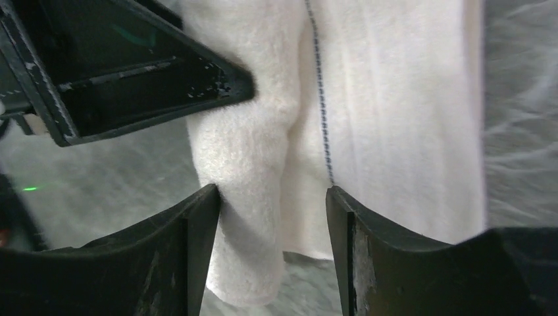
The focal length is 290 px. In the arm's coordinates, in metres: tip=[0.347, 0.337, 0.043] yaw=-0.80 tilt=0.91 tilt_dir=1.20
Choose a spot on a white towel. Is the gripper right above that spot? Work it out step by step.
White towel: at (361, 118)
Where the gripper would land: (273, 192)
Offset right in the picture ≈ 0.040 m
Offset up in the picture ≈ 0.037 m
Picture right, in the arm's axes = (cos(yaw), sin(yaw)) = (cos(-0.80), sin(-0.80)) = (0.697, -0.717)
Picture up, in the arm's axes = (-sin(yaw), cos(yaw)) = (0.717, 0.697)
Move = offset right × picture right + offset up × picture up = 0.040 × (0.697, -0.717) + 0.037 × (0.717, 0.697) = (0.054, -0.003) m
New position = tip + move = (0.347, 0.337) + (0.054, -0.003) = (0.401, 0.334) m
Distance to move = √(0.054² + (-0.003)²) = 0.054 m
Lined up (within 0.02 m)? 0.054 ≥ 0.02, so no
